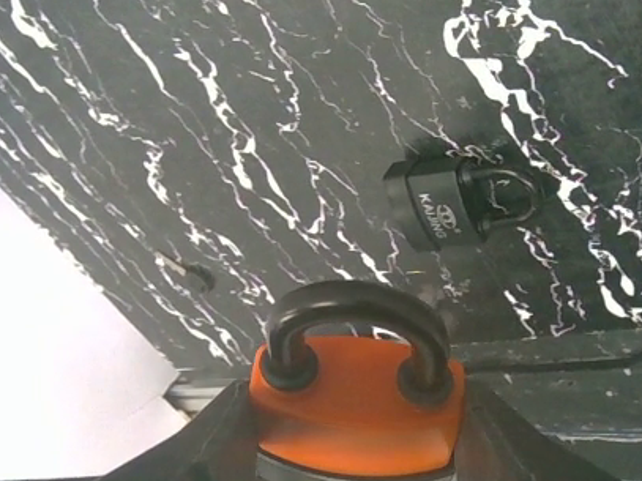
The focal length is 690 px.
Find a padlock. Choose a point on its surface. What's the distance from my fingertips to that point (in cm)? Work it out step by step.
Where the fingertips would meet: pixel (334, 387), depth ≈ 14.9 cm
Padlock: pixel (445, 213), depth ≈ 39.3 cm
Ahead = object depth - fingertip depth = 39.3 - 14.9 = 24.4 cm
Right of the fingertips ≈ 5.1 cm
Down from the fingertips ≈ -7.1 cm
Distance = √(ahead² + right² + down²) = √(24.4² + 5.1² + (-7.1)²) = 25.9 cm
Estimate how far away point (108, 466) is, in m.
0.833
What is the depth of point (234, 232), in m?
0.561
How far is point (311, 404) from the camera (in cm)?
13.8
